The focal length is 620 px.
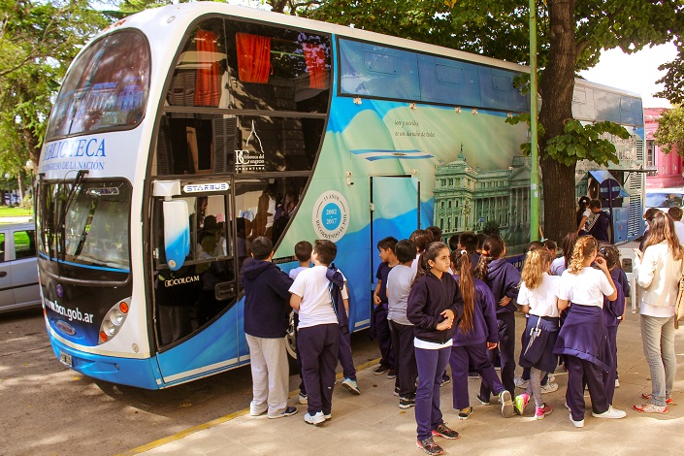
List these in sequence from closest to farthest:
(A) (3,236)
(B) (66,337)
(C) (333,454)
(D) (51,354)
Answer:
(C) (333,454), (B) (66,337), (D) (51,354), (A) (3,236)

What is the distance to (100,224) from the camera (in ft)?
19.9

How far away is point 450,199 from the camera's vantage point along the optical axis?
30.2 ft

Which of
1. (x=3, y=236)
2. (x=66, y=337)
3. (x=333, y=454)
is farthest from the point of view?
(x=3, y=236)

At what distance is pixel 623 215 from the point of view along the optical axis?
1430 cm

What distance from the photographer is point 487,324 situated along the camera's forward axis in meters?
5.58

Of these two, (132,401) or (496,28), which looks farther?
(496,28)

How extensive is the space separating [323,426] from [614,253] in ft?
10.2

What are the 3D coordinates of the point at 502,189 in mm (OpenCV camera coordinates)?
(2739, -656, 10546)

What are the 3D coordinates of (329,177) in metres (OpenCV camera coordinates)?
(-0.15, -0.61, 7.37)

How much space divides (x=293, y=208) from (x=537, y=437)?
3.43m

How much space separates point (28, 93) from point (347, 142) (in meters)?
13.1

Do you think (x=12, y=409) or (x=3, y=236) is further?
(x=3, y=236)

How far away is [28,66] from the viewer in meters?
15.2

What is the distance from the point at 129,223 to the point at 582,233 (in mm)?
8866

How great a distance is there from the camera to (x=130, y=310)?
5.81 m

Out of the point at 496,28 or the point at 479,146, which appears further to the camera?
the point at 496,28

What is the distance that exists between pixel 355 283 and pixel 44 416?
149 inches

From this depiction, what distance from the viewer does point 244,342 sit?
658 centimetres

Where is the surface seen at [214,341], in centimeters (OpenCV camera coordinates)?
(-129, 115, 630)

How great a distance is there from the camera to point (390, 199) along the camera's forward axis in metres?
8.24

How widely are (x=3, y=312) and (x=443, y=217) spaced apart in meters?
7.87

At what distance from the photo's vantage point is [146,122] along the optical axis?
5.75 meters
